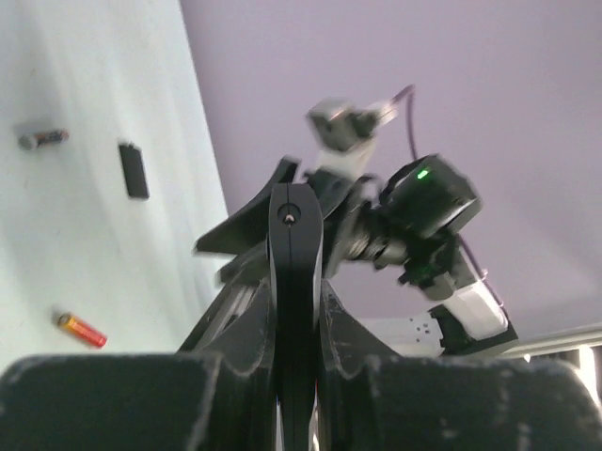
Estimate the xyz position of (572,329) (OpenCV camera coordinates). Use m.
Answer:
(0.654, 0.246, 0.887)

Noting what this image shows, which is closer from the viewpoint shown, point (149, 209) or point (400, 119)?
point (149, 209)

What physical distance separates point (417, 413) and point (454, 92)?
870 millimetres

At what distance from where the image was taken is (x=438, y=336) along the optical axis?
0.558 meters

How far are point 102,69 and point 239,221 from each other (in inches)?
8.60

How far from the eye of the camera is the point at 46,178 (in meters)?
0.263

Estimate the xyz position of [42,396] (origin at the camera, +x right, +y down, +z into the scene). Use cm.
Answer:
(-2.6, 1.7, 3.6)

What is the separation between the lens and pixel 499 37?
765 mm

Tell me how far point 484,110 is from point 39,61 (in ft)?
2.615

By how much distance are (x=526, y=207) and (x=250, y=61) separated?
0.694 meters

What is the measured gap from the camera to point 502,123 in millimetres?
797

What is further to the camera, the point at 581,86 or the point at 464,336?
the point at 581,86

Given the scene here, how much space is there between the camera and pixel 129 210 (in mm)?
371

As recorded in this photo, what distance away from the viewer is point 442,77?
780mm

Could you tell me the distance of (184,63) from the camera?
659 mm

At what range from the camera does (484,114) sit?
2.604 ft

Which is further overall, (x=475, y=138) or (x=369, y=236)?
(x=475, y=138)

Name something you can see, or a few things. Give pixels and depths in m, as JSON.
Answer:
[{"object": "remote", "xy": [134, 172], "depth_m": 0.385}]
